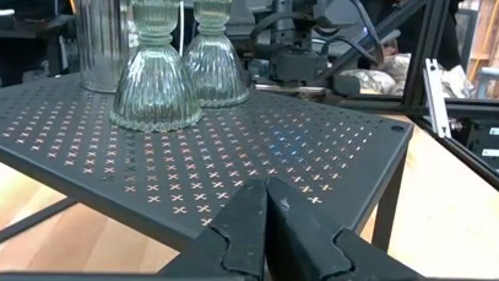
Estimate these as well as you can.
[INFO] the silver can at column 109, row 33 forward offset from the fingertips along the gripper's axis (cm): 25.1
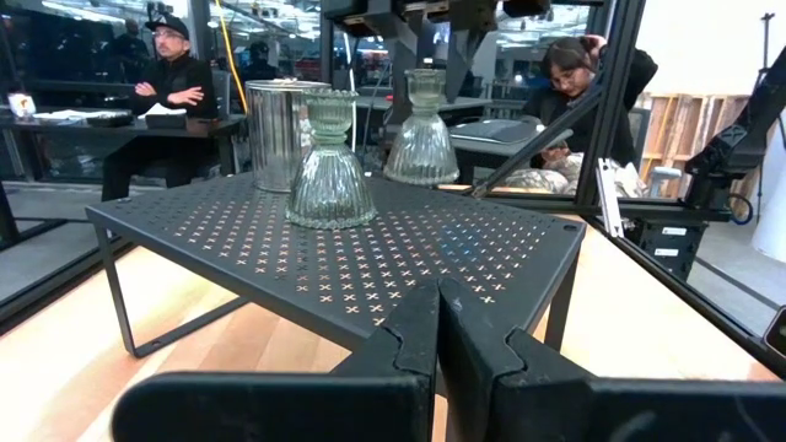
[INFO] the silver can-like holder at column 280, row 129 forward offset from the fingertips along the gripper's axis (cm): 25.2
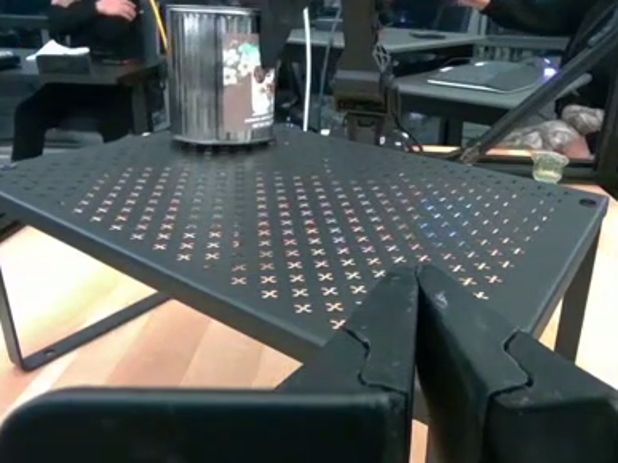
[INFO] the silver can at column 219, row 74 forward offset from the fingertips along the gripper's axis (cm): 25.0
